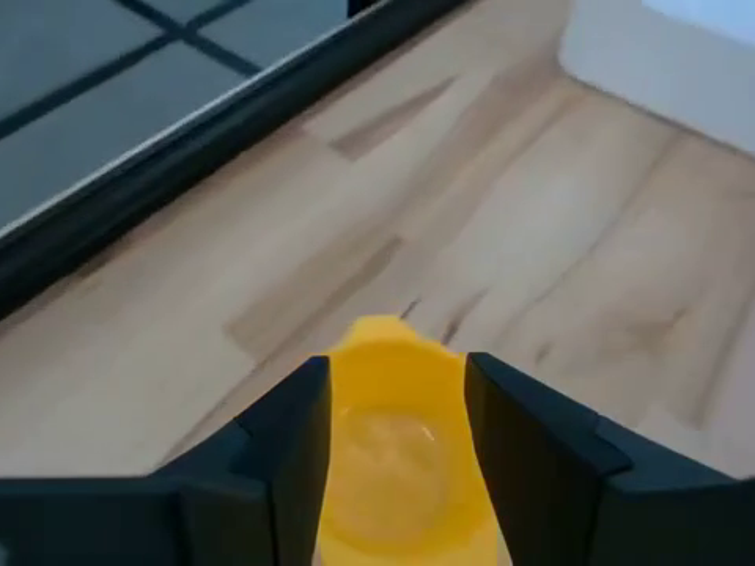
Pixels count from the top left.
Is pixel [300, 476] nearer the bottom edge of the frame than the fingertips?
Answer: yes
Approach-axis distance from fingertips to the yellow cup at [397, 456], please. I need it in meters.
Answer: 0.050 meters
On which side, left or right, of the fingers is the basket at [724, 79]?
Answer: right
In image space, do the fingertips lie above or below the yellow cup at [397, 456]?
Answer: above
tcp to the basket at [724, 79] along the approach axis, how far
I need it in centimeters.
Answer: 20.7 centimeters
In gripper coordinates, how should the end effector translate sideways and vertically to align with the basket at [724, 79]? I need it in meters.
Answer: right 0.197 meters / up 0.069 meters
